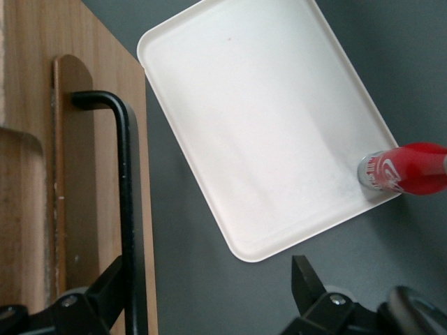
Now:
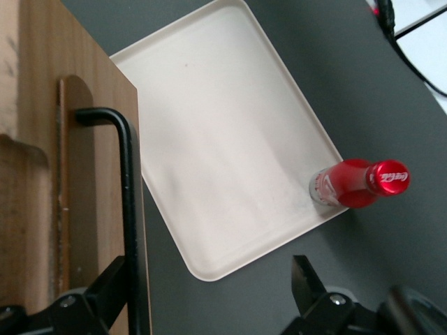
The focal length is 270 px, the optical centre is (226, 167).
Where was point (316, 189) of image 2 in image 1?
[369, 173]
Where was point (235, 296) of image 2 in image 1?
[276, 278]
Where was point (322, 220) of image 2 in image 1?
[370, 205]
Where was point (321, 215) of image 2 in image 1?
[369, 200]
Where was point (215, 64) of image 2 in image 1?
[260, 38]
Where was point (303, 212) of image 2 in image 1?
[350, 196]
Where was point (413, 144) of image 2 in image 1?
out of view
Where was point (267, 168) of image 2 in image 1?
[313, 150]
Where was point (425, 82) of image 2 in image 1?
out of view
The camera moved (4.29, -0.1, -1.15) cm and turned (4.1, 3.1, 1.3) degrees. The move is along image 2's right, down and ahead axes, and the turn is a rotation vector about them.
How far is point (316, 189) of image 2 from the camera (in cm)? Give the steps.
In image 1: (369, 173)
Lens distortion: small
Without the rotation = (369, 173) rotated by (-4.1, -3.1, -1.3) degrees = (352, 189)
Disparity in x = 352 − 316 = 36 px
Pixels from centre = 352 − 226 = 126 px
Depth = (focal length × move right − pixels from centre × move ahead) ÷ disparity = (270 × 4.29 − 126 × (-1.15)) ÷ 36 = (1158.3 − (-144.9)) ÷ 36 = 1303.2 ÷ 36 = 36.2 cm
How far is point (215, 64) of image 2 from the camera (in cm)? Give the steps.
In image 1: (260, 38)
Lens distortion: small
Without the rotation = (260, 38) rotated by (-4.1, -3.1, -1.3) degrees = (242, 61)
Disparity in x = 242 − 215 = 27 px
Pixels from centre = 242 − 226 = 16 px
Depth = (focal length × move right − pixels from centre × move ahead) ÷ disparity = (270 × 4.29 − 16 × (-1.15)) ÷ 27 = (1158.3 − (-18.4)) ÷ 27 = 1176.7 ÷ 27 = 43.6 cm
